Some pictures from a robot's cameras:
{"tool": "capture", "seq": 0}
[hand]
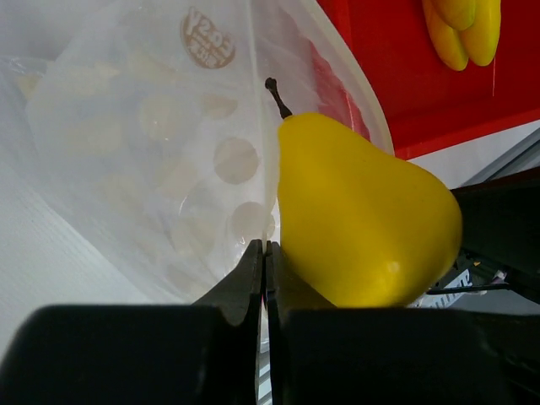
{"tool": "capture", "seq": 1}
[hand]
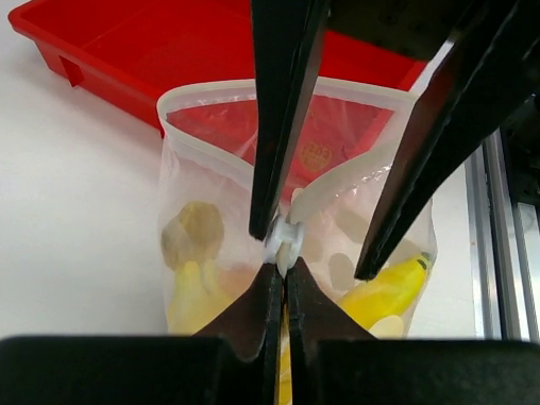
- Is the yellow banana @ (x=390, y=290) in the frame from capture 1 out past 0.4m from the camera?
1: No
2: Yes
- 1
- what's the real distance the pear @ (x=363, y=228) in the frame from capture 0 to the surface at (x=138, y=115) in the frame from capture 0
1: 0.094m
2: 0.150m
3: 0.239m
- 3
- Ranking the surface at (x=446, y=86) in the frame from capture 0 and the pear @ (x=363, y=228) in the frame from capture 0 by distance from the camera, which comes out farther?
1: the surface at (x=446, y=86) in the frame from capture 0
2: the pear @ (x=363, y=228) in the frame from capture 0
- 1
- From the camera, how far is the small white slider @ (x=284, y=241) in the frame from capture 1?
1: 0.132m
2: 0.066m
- 1
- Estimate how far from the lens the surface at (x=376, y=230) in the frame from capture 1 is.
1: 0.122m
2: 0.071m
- 1
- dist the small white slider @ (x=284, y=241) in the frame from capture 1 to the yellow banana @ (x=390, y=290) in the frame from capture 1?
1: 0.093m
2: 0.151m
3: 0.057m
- 1
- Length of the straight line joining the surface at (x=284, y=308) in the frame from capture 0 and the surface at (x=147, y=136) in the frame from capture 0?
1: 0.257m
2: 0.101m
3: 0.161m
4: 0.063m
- 1
